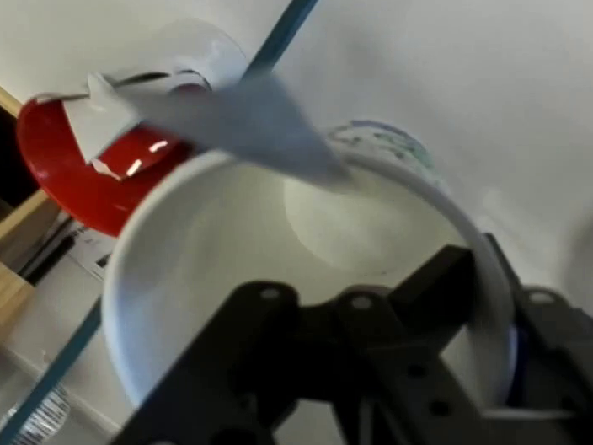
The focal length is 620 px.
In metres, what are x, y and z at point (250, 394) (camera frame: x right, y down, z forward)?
(-0.007, 0.028, 0.102)

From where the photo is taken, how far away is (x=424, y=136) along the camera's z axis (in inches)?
13.59

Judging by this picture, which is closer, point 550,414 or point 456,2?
point 550,414

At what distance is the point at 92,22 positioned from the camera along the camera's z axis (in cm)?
39.5

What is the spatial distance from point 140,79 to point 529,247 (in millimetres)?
238

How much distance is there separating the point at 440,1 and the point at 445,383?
0.245 metres

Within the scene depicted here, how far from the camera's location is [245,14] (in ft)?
1.135

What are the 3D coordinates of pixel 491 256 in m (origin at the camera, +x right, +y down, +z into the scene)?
(0.045, 0.008, 0.141)

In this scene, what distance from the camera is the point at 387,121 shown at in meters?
0.350

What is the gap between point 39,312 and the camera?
57.4cm

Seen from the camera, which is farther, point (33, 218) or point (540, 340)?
point (33, 218)

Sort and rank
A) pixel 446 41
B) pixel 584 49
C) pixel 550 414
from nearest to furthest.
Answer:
pixel 550 414
pixel 584 49
pixel 446 41

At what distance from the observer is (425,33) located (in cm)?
30.7

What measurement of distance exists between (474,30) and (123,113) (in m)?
0.171

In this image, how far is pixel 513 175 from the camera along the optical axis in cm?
33.6

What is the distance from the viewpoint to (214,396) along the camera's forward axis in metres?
0.098

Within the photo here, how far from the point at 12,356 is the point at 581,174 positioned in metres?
0.554
